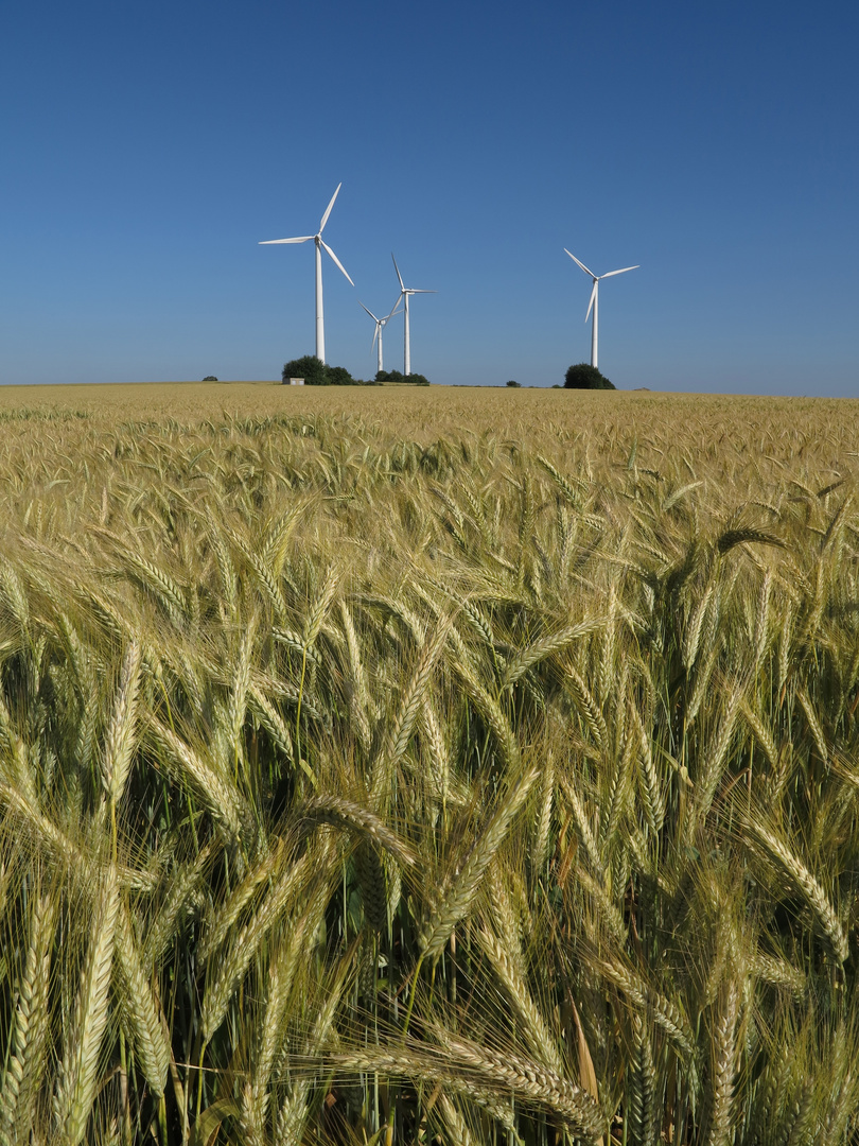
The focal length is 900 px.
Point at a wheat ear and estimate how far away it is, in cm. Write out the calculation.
Location: (473, 867)
Opposite edges: (423, 956), (535, 765)
Size in the image = √((535 - 423)² + (956 - 765)²) = 221 px
Actual size ≈ 10.0 cm
Depth = focal length × actual size / size in the image = 900 × 10.0 / 221 = 40.7 cm
